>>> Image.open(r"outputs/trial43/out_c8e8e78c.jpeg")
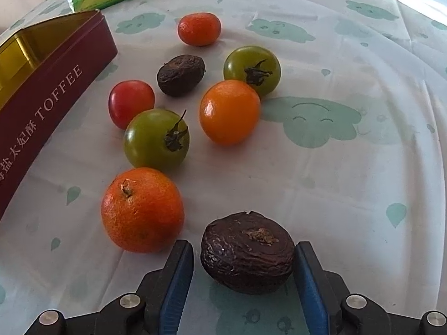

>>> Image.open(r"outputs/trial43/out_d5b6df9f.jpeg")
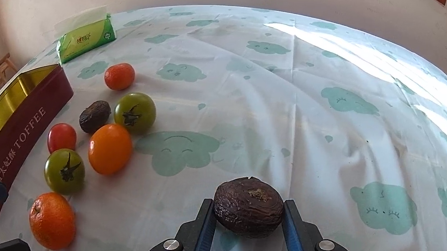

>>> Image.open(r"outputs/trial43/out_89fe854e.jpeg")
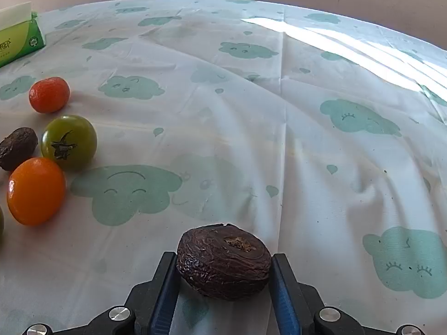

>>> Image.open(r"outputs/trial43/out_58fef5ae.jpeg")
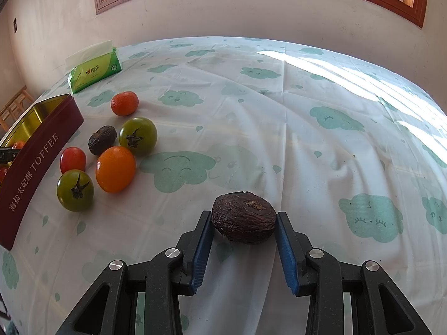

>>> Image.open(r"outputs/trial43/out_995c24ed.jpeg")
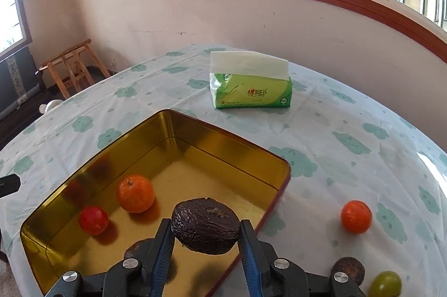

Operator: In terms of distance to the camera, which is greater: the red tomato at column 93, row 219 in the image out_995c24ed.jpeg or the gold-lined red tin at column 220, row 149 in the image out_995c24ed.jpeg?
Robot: Probably the gold-lined red tin.
